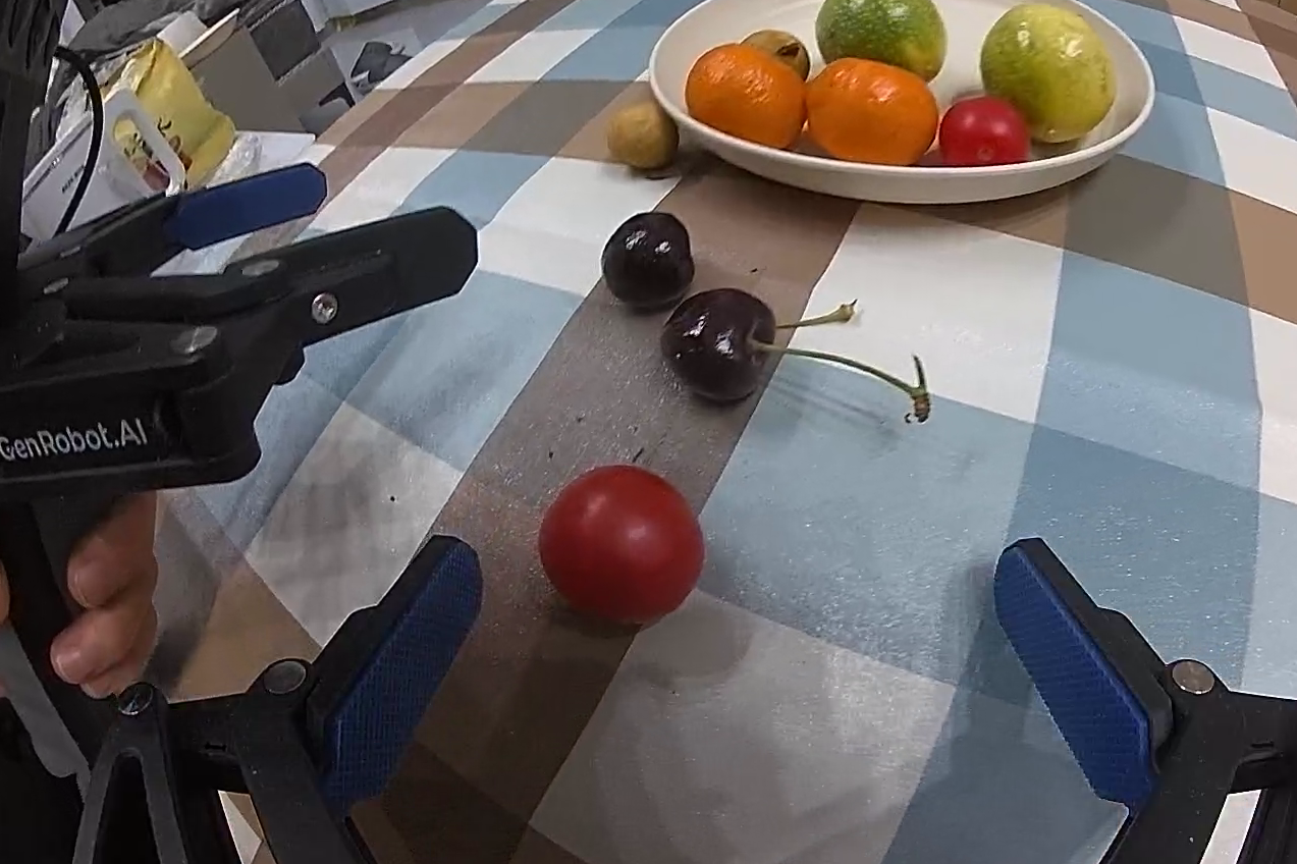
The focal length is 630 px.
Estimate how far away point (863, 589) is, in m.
0.132
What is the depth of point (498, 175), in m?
0.258
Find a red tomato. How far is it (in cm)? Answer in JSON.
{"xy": [619, 538], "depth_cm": 11.6}
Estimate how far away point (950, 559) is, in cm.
13.2
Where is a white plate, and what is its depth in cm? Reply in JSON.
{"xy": [971, 0], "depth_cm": 27.1}
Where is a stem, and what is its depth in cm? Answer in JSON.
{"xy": [914, 390], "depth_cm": 13.8}
